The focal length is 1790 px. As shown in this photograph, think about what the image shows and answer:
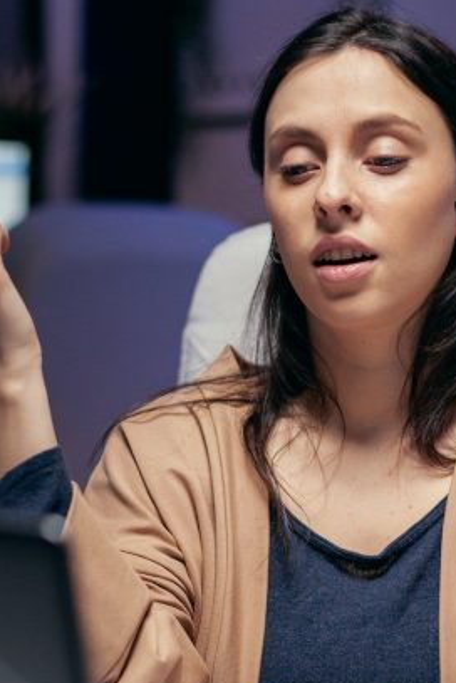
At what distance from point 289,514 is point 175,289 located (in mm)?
1389

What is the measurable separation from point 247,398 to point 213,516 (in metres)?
0.16

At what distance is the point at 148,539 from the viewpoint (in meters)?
1.52

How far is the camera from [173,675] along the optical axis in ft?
4.44

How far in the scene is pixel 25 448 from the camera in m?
1.29

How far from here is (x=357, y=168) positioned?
1.56m

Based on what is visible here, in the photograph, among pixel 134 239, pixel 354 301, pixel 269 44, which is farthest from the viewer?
pixel 269 44

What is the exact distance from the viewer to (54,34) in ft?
16.9

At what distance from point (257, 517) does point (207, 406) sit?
5.8 inches

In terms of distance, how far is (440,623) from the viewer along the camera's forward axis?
1.47 meters

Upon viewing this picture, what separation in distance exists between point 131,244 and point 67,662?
7.60 ft

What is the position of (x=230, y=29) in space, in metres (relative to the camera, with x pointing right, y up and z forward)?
(0.01, 0.87, 5.01)

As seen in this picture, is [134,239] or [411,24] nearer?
[411,24]

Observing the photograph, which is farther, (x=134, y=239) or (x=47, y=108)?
(x=47, y=108)

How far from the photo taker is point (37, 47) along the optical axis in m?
5.23

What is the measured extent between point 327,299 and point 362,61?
22 centimetres

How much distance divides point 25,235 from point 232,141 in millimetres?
2172

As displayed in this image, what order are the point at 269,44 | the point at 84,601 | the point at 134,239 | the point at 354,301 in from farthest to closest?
the point at 269,44 > the point at 134,239 > the point at 354,301 > the point at 84,601

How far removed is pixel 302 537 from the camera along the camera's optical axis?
1.55m

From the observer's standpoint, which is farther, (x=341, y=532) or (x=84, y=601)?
(x=341, y=532)

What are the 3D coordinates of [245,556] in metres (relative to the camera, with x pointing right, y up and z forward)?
(0.02, -0.18, 1.53)

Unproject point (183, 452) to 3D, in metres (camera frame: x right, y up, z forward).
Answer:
(-0.04, -0.10, 1.59)

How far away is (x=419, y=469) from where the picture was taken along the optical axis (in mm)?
1561
